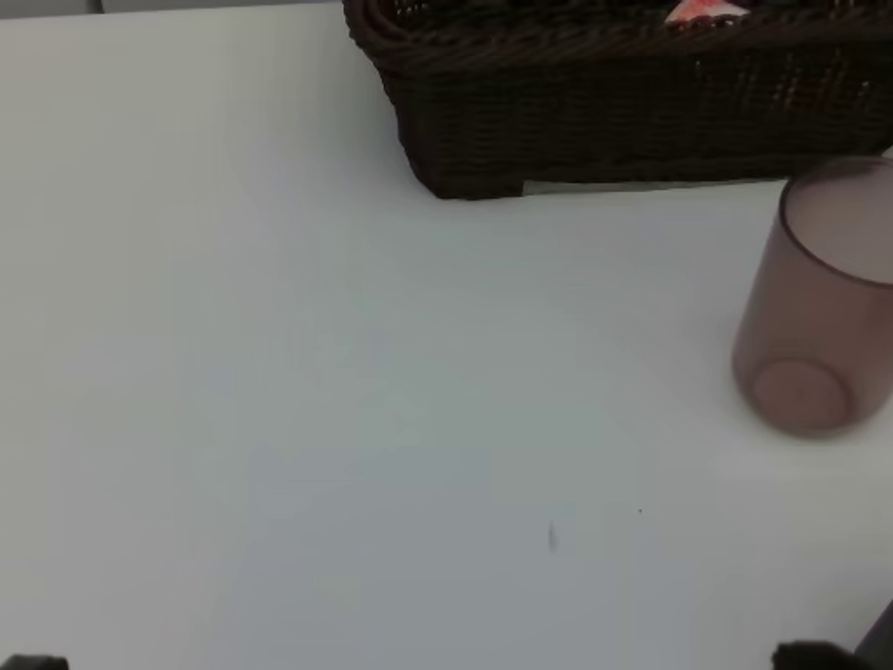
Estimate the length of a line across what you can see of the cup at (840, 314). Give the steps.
Real size ≈ 11.8 cm
Opposite edges: (802, 437), (890, 159)
Size in pixels = √((890 − 802)² + (437 − 159)²) = 292 px
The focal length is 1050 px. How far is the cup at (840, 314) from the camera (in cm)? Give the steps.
Distance from the camera = focal length × real size ÷ size in pixels = 1050 × 11.8 ÷ 292 = 42.4 cm
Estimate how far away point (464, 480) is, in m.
0.453
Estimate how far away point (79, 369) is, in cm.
49.8
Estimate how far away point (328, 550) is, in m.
0.433
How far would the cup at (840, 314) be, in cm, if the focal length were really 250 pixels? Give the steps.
Distance from the camera = focal length × real size ÷ size in pixels = 250 × 11.8 ÷ 292 = 10.1 cm
